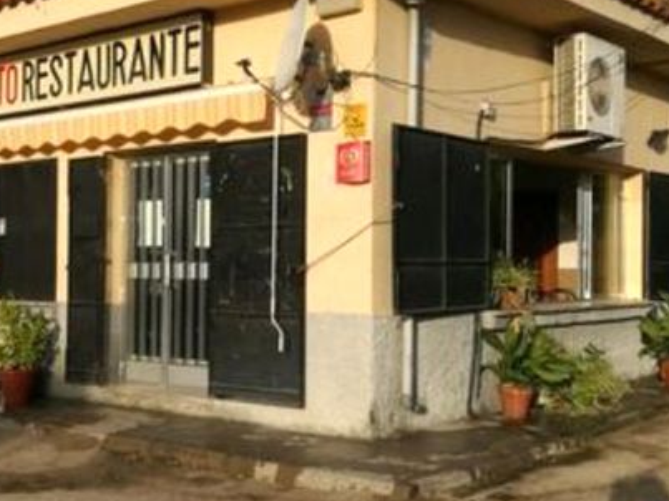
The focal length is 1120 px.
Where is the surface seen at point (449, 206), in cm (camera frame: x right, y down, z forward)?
(97, -38, 974)

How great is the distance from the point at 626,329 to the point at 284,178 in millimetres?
5328

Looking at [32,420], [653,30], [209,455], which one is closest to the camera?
[209,455]

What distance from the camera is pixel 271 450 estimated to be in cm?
845

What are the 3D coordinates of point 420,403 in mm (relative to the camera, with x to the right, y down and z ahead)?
(705, 1271, 9402)

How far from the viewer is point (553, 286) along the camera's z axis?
533 inches

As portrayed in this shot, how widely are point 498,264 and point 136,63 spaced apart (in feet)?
13.0

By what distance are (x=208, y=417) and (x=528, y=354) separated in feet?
9.39

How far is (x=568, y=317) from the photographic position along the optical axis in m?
11.7

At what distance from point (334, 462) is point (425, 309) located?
6.04 ft

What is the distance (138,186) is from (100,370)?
186 cm

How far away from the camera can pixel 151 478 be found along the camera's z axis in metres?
8.08

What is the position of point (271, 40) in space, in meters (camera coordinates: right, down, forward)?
(-0.55, -1.83, 9.68)

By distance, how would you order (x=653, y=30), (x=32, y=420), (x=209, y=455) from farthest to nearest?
(x=653, y=30) > (x=32, y=420) > (x=209, y=455)

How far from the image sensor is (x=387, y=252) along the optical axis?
9.09m

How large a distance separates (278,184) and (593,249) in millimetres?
5228

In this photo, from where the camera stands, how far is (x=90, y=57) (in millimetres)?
10795

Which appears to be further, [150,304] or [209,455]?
[150,304]

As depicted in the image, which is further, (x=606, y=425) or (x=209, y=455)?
(x=606, y=425)

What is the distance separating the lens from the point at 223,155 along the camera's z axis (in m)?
9.85

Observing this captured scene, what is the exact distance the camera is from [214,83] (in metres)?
10.0

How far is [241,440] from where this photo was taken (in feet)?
29.0
